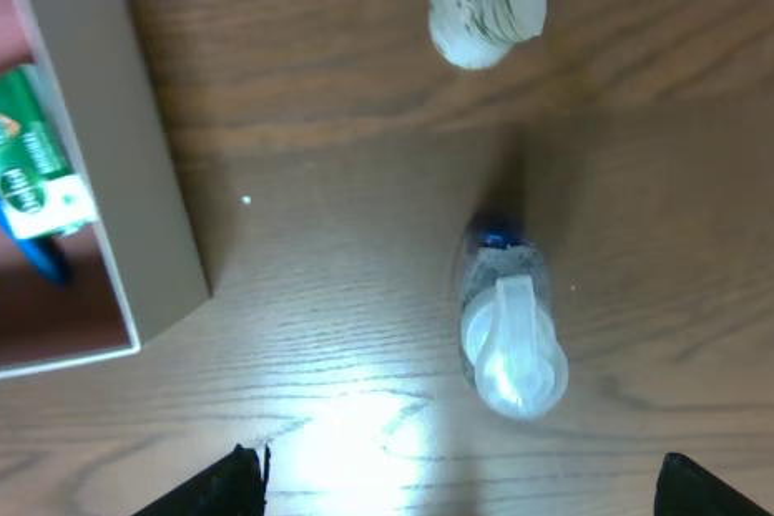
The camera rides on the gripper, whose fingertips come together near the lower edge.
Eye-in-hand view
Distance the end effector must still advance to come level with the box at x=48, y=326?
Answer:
Approx. 0.241 meters.
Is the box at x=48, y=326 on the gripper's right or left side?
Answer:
That's left.
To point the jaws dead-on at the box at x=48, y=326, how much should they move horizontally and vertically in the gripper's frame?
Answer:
It's 0.274 meters left and 0.095 meters down in the gripper's frame.
